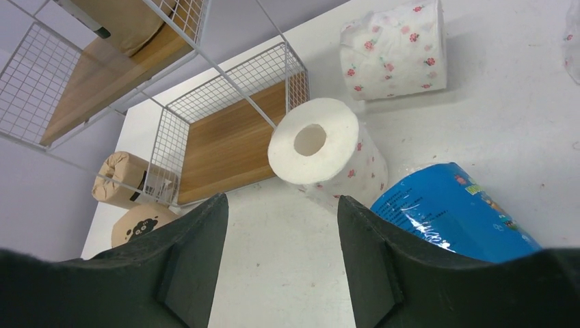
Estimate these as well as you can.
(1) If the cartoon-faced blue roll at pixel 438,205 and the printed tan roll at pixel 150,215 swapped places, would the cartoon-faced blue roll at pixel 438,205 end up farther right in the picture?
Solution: no
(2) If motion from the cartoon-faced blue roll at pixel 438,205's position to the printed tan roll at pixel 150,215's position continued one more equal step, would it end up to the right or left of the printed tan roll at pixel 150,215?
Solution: left
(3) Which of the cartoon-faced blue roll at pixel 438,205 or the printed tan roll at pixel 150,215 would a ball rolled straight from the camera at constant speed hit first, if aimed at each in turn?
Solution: the cartoon-faced blue roll
